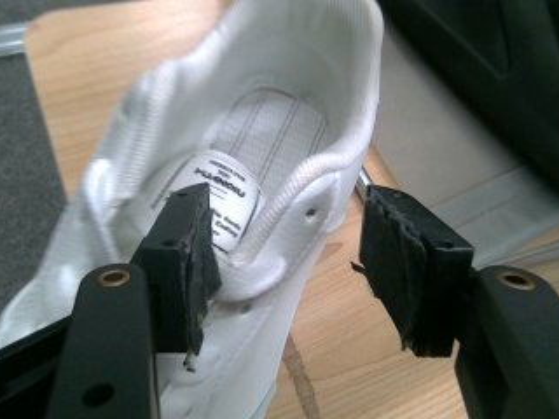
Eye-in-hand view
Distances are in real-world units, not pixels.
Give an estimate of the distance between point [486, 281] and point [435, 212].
6.8 in.
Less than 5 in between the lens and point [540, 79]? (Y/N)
N.
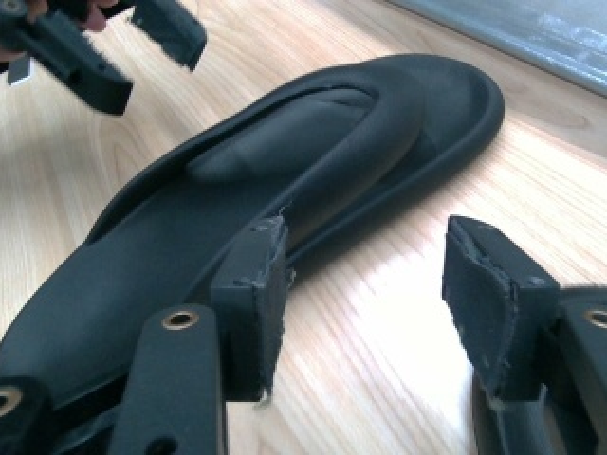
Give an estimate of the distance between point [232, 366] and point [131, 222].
6.3 in.
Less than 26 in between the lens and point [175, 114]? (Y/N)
Y.
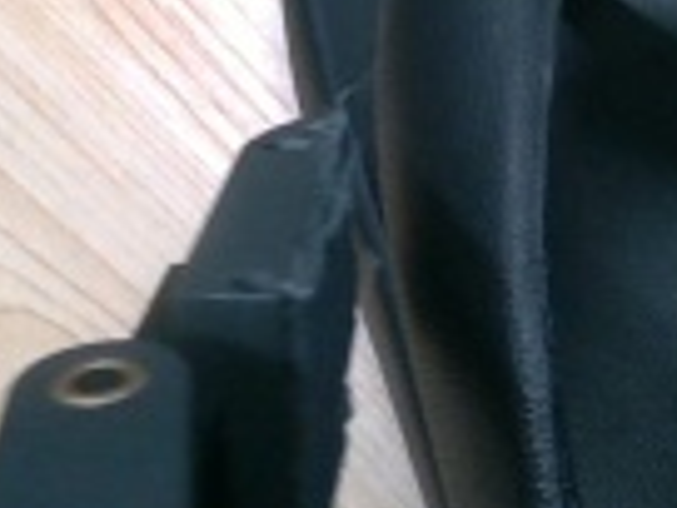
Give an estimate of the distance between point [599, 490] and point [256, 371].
2.0 in.
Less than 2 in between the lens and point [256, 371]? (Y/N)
N.
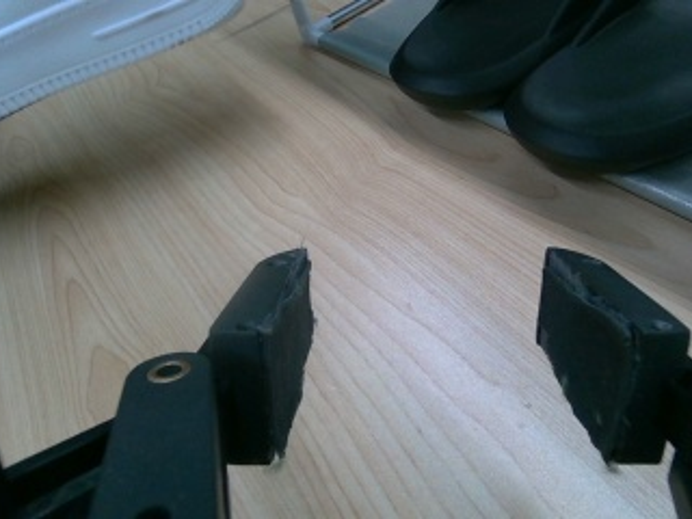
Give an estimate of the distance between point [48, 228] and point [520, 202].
11.6 in.
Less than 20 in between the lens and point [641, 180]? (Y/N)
Y.
